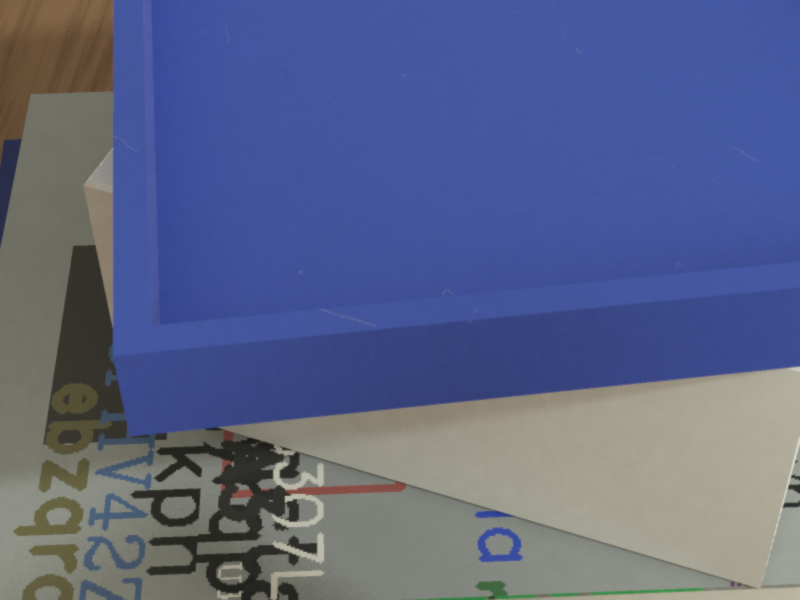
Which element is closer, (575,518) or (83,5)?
(575,518)

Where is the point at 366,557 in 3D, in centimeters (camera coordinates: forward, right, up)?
(28.0, -0.6, -4.5)

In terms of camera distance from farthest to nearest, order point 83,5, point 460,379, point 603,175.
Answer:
point 83,5, point 603,175, point 460,379

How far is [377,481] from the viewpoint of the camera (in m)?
0.292

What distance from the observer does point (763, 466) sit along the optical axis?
0.826 ft

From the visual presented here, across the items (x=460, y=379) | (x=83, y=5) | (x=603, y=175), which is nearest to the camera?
(x=460, y=379)

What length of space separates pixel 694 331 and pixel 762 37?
8.2cm

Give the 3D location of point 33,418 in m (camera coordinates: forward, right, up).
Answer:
(0.303, -0.069, -0.022)

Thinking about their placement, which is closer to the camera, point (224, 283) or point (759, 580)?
point (224, 283)

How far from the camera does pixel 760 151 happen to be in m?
0.264

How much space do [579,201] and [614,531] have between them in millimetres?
60

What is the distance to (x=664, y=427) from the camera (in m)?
0.254

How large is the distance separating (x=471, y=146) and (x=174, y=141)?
0.162 ft

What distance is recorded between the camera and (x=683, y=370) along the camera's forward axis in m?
0.232

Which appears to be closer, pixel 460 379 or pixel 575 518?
pixel 460 379

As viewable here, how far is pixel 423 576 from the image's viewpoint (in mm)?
277

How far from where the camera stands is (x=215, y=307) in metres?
0.240

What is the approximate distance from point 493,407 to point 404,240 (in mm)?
35

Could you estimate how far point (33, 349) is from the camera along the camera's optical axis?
0.316 m

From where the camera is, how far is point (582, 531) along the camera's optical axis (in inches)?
11.05

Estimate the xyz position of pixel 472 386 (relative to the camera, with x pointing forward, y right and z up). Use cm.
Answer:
(22.8, 1.0, -1.2)

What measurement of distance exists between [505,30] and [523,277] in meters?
0.063

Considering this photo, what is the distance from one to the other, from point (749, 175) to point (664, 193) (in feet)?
0.049
